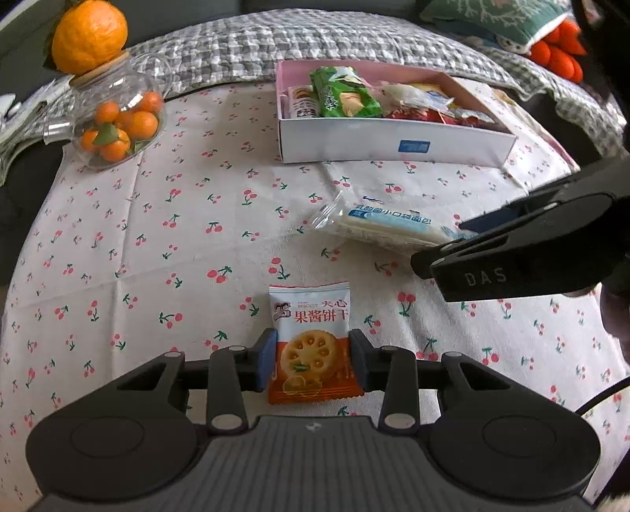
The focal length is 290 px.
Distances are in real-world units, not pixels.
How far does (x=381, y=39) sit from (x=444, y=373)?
513 millimetres

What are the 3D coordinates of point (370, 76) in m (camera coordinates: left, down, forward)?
(-0.082, -0.269, 0.345)

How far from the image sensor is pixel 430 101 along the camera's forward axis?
235 millimetres

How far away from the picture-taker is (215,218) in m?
0.22

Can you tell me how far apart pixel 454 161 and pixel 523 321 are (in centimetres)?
17.4

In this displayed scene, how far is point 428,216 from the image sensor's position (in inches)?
8.52

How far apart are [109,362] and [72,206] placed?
0.689 feet

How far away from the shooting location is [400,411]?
0.210 feet

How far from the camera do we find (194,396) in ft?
0.48

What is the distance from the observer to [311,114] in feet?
0.82

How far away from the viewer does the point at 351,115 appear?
0.788 feet

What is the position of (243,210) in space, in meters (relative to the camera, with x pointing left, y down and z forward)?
(0.054, -0.046, 0.226)

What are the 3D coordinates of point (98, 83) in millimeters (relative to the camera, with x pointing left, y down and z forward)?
(237, -205, 209)

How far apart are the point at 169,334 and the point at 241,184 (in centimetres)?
14.2

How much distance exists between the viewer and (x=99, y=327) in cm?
16.8

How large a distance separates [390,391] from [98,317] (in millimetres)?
205

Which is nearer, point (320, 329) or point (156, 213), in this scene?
point (320, 329)

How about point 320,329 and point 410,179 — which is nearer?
point 320,329

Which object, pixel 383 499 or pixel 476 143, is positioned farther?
pixel 476 143

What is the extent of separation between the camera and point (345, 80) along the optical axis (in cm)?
24.5

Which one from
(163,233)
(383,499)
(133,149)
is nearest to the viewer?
(383,499)

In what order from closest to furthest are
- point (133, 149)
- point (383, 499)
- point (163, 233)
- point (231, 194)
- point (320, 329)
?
point (383, 499), point (320, 329), point (163, 233), point (231, 194), point (133, 149)

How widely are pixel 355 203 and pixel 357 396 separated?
0.15 meters
